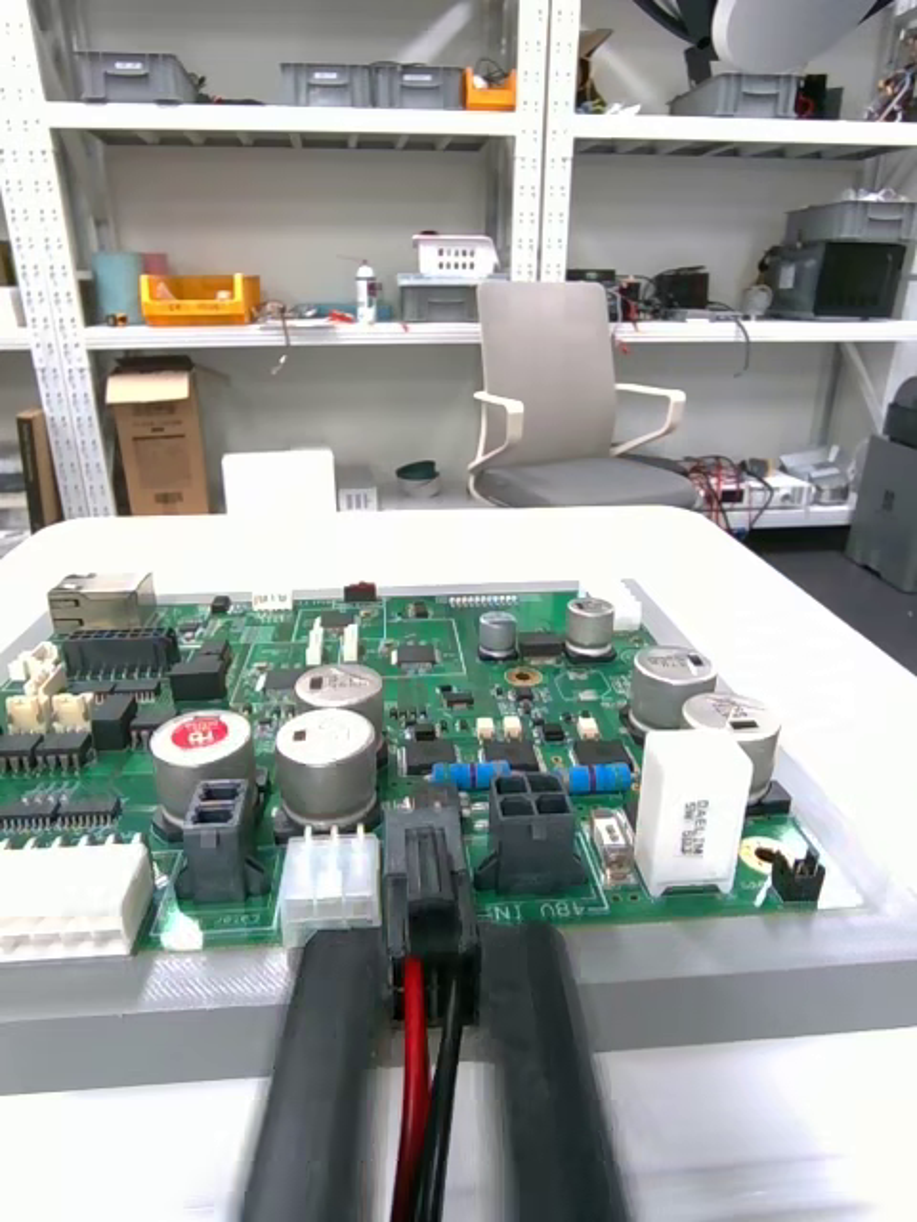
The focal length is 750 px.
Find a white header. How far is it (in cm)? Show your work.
Location: (329, 881)
Endpoints: (279, 889), (378, 886)
Size in pixels = sqrt((378 - 279)^2 + (889 - 886)^2) = 99 px
Actual size ≈ 1.5 cm
Distance from the camera = focal length * actual size / size in pixels = 750 * 1.5 / 99 = 11.4 cm
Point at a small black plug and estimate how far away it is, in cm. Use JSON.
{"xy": [432, 881], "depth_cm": 11.1}
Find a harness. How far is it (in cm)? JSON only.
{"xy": [425, 1070], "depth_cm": 9.5}
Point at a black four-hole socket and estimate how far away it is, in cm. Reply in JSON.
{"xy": [533, 831], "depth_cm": 12.2}
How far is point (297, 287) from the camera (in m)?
2.661
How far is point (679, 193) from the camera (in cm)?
268.2
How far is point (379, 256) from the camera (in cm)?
266.0
